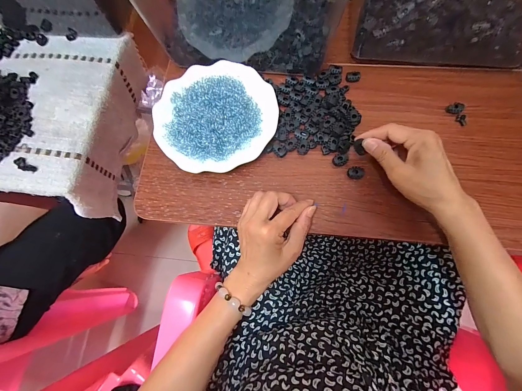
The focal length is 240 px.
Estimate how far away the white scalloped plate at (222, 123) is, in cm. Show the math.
Edges: (152, 115), (278, 115)
True span ≈ 19.0 cm
Span in pixels = 278 − 152 = 126 px
Depth = focal length × true span / span in pixels = 240 × 19.0 / 126 = 36.2 cm
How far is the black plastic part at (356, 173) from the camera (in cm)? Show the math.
Edges: (346, 172), (365, 172)
True span ≈ 2.7 cm
Span in pixels = 365 − 346 = 19 px
Depth = focal length × true span / span in pixels = 240 × 2.7 / 19 = 34.1 cm
